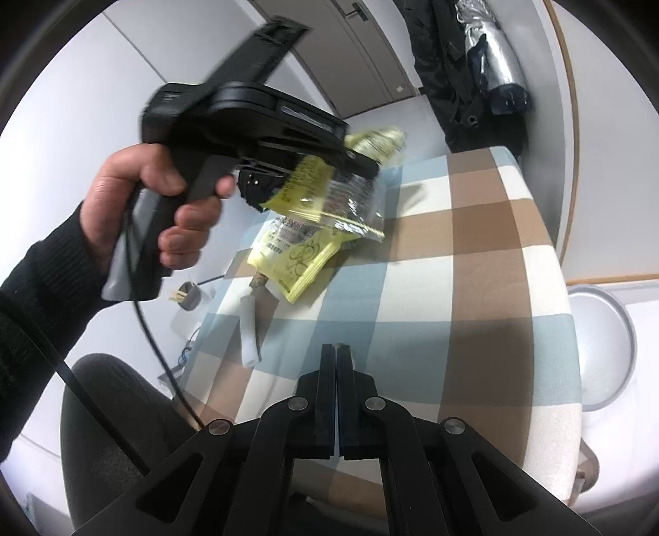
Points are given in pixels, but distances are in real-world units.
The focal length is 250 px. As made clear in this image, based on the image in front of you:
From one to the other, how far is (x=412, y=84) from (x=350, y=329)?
95.65 inches

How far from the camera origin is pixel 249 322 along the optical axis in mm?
280

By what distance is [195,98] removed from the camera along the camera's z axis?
80mm

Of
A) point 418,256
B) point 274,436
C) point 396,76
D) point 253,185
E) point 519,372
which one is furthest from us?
point 396,76

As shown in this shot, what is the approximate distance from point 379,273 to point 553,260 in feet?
0.52

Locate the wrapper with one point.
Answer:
(313, 185)

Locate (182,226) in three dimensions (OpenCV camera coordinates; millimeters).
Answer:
(-83, -32, 117)

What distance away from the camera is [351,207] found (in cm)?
19.7

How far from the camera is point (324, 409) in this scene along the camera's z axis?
7.8 centimetres

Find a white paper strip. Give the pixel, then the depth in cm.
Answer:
(249,330), 27.1 cm

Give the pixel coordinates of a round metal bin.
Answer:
(601, 342)

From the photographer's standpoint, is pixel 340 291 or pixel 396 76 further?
pixel 396 76

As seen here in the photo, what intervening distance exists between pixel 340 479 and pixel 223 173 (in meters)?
0.21

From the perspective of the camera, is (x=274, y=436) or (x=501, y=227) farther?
(x=501, y=227)

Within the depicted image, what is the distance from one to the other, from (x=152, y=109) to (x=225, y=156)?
0.06 meters

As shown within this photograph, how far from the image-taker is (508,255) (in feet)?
0.55

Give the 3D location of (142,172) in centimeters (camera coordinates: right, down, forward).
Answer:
(-10.0, -5.8, 9.3)

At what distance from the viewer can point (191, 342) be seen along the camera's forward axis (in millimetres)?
932

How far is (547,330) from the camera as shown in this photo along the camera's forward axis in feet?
0.41

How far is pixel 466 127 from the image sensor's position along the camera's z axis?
12.66 inches
